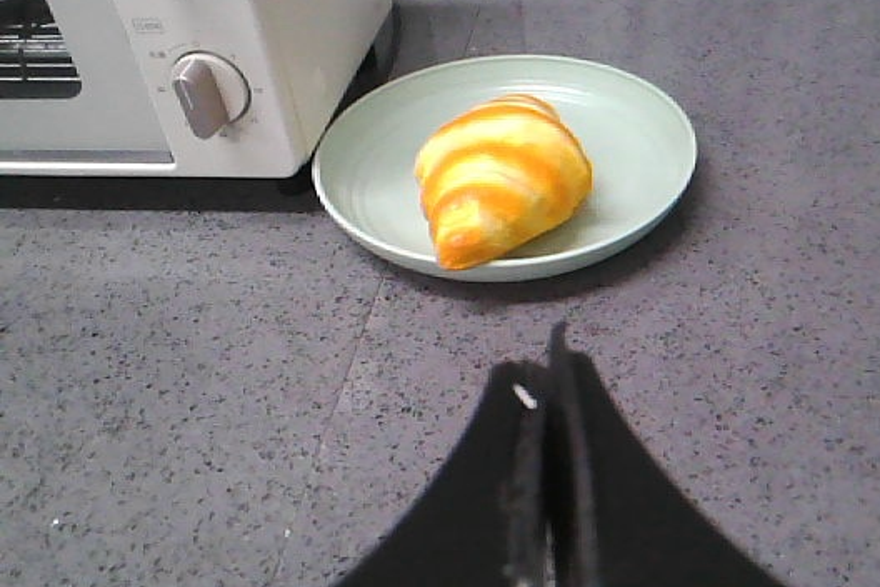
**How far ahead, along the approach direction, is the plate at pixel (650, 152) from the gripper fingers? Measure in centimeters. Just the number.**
32.1

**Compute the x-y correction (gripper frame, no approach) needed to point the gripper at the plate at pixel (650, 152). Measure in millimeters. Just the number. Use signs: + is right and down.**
[+60, +60]

